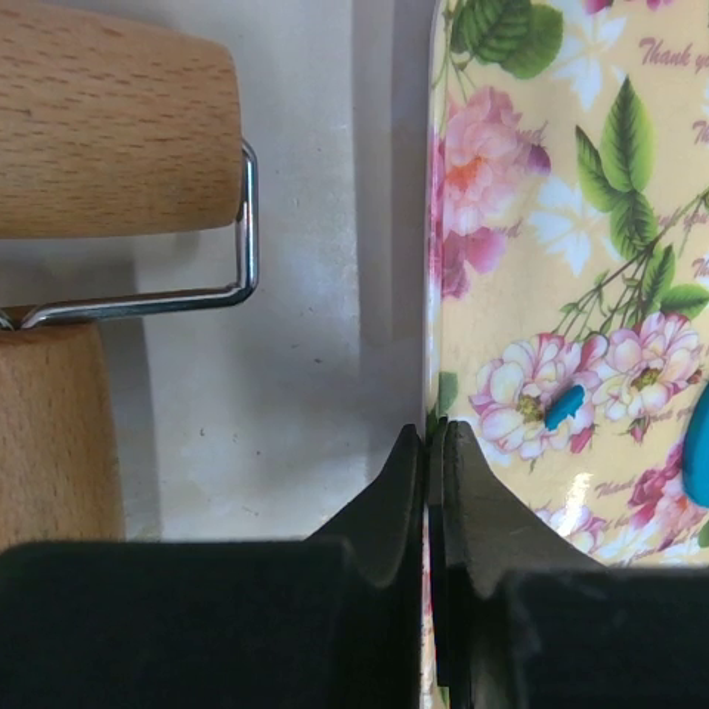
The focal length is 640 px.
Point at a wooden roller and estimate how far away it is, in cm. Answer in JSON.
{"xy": [12, 118], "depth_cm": 7.5}
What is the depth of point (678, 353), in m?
0.182
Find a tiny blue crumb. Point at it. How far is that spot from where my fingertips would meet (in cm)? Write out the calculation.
Where the fingertips would meet: pixel (438, 438), depth ≈ 14.9 cm
Tiny blue crumb: pixel (569, 402), depth ≈ 16.5 cm
Forward = object depth - fingertip depth = 16.5 - 14.9 = 1.6 cm
Right of the fingertips ≈ 3.4 cm
Down from the fingertips ≈ -0.7 cm
Distance = √(forward² + right² + down²) = √(1.6² + 3.4² + (-0.7)²) = 3.8 cm
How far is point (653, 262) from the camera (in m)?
0.163
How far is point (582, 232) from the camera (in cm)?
15.0
